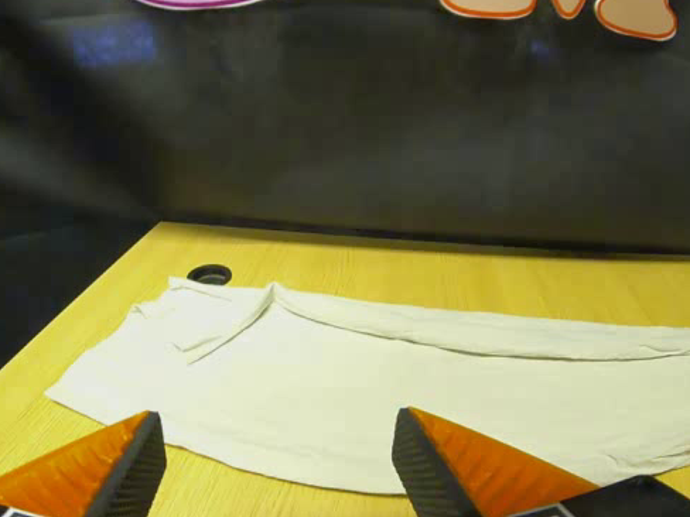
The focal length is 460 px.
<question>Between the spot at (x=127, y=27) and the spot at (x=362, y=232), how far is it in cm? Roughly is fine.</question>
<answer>41</answer>
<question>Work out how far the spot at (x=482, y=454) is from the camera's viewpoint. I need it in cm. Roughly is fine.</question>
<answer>12</answer>
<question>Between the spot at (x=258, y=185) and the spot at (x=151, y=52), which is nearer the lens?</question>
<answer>spot at (x=151, y=52)</answer>
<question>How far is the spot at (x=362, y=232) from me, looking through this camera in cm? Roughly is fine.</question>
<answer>59</answer>
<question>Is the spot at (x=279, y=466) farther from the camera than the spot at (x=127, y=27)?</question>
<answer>Nope.</answer>
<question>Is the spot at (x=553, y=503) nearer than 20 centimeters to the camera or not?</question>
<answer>Yep.</answer>
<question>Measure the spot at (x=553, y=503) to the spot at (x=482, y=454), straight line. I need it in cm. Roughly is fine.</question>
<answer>4</answer>
